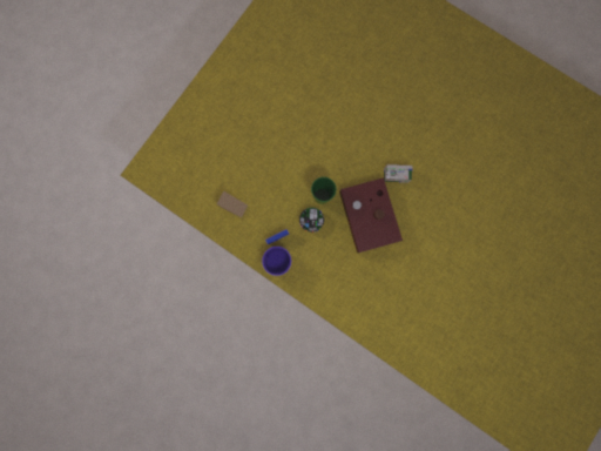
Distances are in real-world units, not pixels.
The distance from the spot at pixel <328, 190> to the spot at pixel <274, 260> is 28.6 cm.
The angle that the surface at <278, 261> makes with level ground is 0 deg.
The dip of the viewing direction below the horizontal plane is 84 deg.
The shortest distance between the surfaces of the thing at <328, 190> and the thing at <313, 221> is 1.8 cm.
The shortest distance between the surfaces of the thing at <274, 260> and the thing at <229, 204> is 14.8 cm.
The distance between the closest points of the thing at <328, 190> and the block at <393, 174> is 18.0 cm.
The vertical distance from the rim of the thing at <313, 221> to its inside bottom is 2.0 cm.
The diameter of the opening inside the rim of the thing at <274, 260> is 8.1 cm.
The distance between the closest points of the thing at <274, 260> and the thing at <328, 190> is 17.8 cm.
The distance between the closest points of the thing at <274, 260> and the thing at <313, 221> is 8.8 cm.
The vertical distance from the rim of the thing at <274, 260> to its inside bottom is 6.3 cm.
